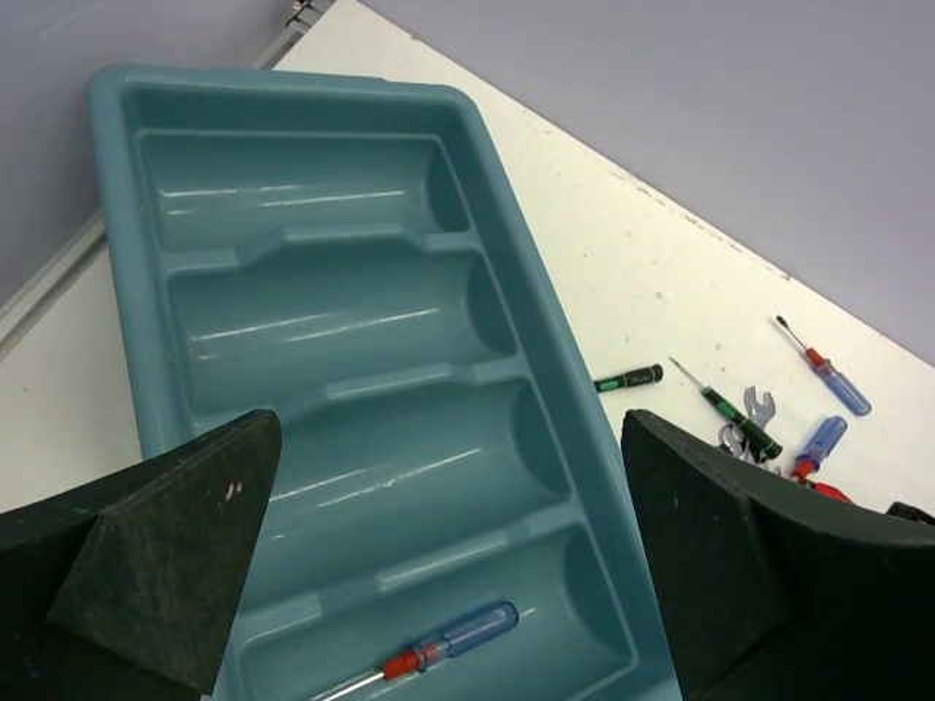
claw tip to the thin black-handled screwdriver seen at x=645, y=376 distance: 445 millimetres
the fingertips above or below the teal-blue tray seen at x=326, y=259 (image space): below
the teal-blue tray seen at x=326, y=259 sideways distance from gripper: left: 101 millimetres
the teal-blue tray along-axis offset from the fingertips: 242 millimetres
